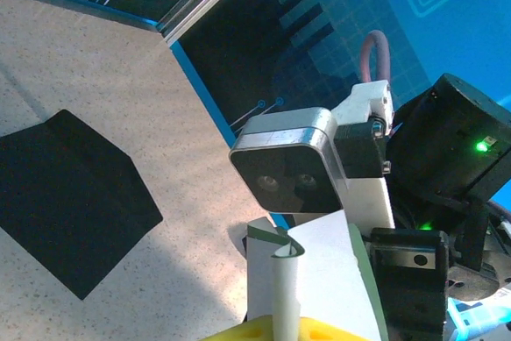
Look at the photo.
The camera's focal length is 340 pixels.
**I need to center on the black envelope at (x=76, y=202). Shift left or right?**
I'm going with left.

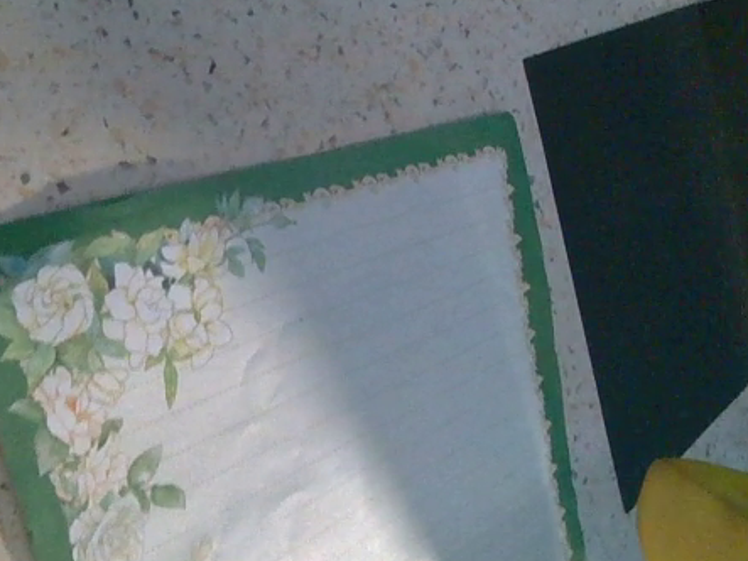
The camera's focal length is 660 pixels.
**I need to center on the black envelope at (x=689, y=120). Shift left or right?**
I'm going with right.

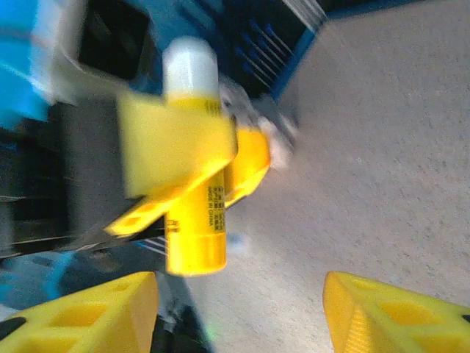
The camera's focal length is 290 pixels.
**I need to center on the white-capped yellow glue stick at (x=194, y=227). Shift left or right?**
I'm going with left.

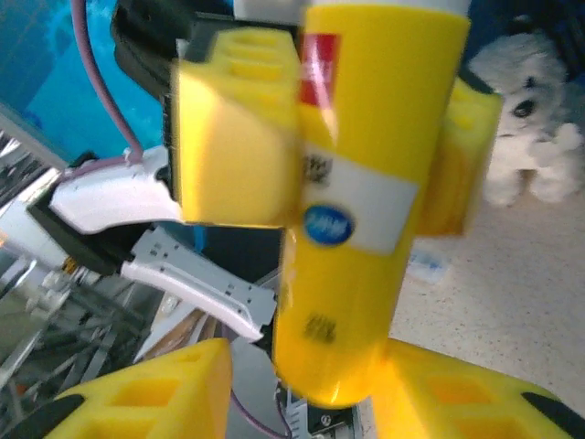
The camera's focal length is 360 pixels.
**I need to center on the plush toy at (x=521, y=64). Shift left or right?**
I'm going with right.

